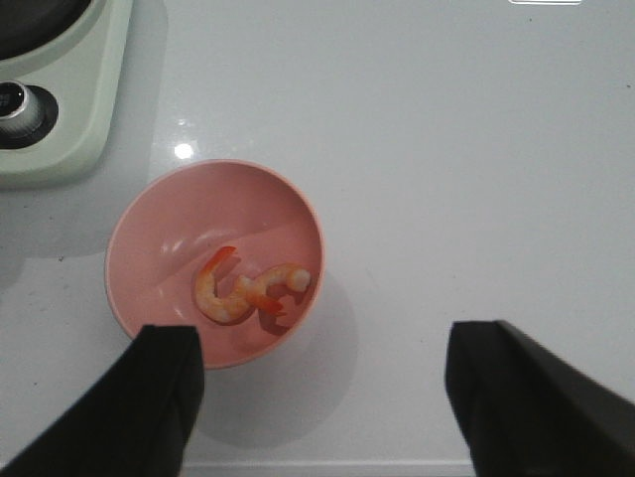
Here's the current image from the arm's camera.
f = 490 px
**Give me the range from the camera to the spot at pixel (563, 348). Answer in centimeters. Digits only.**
34.3

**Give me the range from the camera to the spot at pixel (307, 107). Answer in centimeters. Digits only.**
41.7

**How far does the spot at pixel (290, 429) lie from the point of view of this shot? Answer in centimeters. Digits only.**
32.3

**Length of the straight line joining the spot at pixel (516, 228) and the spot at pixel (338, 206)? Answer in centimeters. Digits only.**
13.7

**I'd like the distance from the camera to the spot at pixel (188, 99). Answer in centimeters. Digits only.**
41.9

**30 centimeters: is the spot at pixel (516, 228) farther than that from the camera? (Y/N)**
Y.

